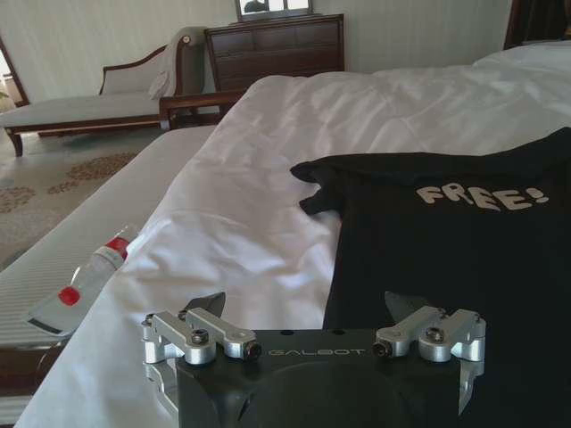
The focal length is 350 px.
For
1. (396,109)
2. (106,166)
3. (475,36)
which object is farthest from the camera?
(475,36)

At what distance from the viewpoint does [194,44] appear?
2.802 metres

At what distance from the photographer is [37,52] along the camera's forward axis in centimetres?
346.0

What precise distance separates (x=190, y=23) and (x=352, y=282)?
144.27 inches

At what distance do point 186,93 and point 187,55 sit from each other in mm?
298

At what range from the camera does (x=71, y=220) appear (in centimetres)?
96.4

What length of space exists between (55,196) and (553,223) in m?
2.651

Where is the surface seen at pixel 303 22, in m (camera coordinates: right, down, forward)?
(0.137, -1.610, 2.871)

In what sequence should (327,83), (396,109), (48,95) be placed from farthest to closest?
(48,95) > (327,83) > (396,109)

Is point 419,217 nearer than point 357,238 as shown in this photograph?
No

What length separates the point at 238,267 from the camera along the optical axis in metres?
0.408

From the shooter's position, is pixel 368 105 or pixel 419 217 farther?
pixel 368 105

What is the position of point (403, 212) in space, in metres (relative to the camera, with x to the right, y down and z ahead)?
(0.154, -0.008, 0.466)

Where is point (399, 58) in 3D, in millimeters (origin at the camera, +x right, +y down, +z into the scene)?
(1097, -1570, 3423)

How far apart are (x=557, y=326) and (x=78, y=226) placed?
100.2cm

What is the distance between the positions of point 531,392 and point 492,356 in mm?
33

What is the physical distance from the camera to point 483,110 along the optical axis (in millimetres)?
870

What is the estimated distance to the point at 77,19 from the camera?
331.7 centimetres

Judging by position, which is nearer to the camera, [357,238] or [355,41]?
[357,238]

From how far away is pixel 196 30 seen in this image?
9.269ft

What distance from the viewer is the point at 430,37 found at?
332.6 centimetres

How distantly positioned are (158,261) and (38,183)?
2.763 m

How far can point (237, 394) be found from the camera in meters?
0.113
